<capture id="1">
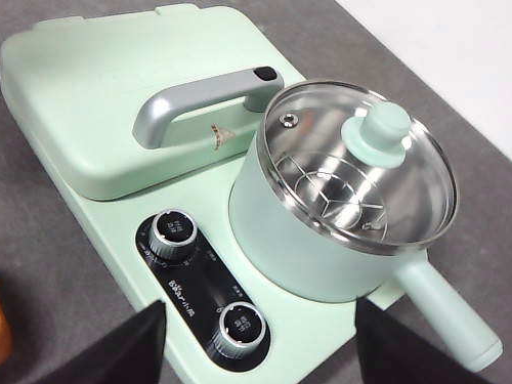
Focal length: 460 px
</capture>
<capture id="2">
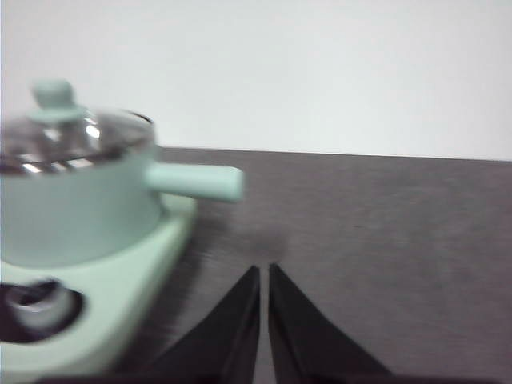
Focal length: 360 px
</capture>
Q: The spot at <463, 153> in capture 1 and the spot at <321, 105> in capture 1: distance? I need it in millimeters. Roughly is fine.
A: Just about 355 mm.
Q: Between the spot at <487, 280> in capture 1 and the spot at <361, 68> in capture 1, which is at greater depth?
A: The farther one is the spot at <361, 68> in capture 1.
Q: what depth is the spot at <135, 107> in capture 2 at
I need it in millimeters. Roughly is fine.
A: 745 mm from the camera.
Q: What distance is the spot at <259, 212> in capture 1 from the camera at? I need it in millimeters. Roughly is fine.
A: 329 mm from the camera.
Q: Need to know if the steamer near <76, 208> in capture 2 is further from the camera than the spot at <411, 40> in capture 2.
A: nope
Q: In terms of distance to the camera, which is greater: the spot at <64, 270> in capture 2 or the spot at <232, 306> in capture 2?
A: The more distant is the spot at <64, 270> in capture 2.
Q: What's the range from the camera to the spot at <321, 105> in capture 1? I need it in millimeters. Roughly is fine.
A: That's 375 mm.
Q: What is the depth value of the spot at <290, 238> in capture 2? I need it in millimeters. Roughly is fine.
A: 439 mm.
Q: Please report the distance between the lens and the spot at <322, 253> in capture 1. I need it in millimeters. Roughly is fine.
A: Looks like 309 mm.
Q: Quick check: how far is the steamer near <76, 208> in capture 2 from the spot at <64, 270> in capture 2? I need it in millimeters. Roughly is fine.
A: ~54 mm
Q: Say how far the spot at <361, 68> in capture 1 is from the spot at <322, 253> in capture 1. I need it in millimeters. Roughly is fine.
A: ~457 mm
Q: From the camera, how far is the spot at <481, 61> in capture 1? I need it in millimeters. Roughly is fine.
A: Its depth is about 662 mm.
